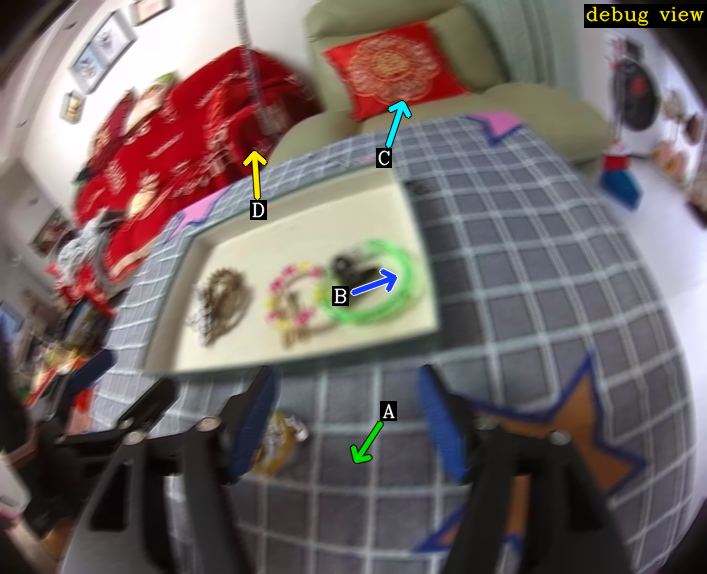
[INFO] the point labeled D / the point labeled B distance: 79cm
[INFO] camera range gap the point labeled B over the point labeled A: 7cm
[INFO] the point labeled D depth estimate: 76cm
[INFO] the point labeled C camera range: 69cm
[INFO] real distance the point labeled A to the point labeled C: 93cm
